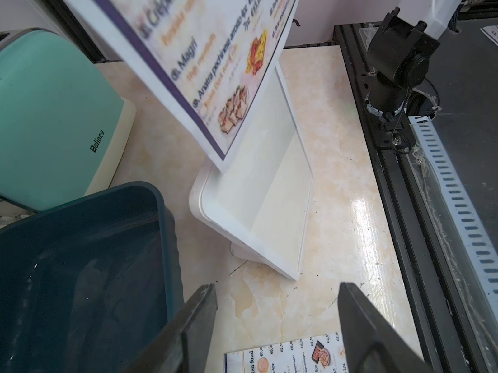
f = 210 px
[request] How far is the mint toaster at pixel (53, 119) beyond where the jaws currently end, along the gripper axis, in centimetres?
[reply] around 24.3 cm
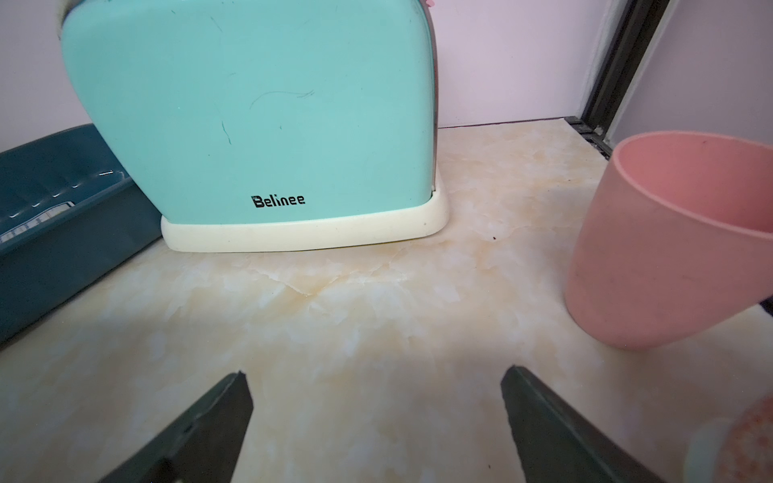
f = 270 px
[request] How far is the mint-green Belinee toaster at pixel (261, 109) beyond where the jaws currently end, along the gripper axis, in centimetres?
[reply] around 14.0 cm
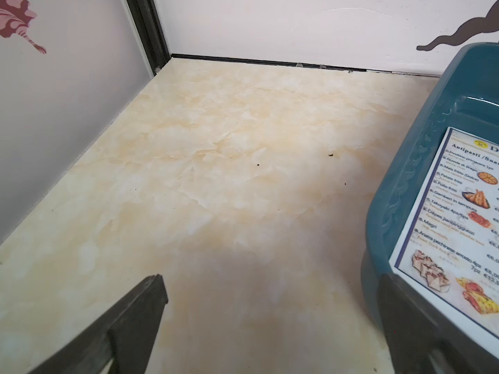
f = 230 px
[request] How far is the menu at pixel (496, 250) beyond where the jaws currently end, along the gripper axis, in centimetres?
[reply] around 7.0 cm
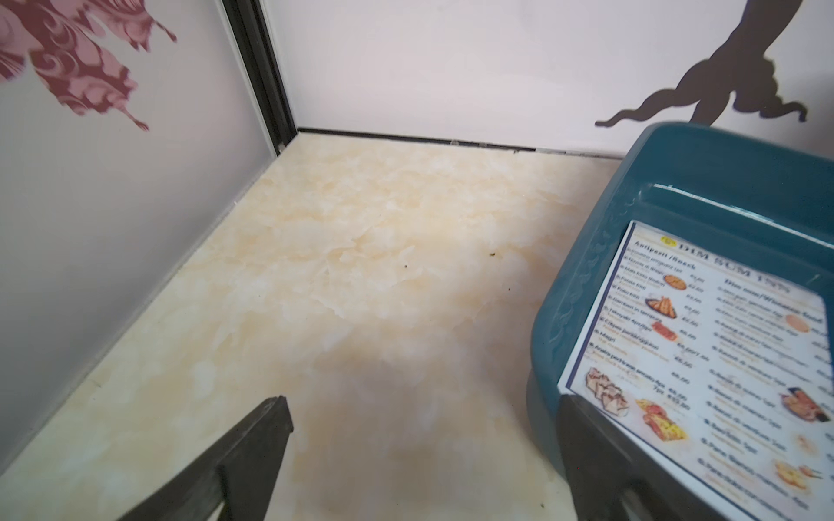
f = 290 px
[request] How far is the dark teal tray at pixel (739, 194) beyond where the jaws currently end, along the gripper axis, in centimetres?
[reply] around 22.6 cm
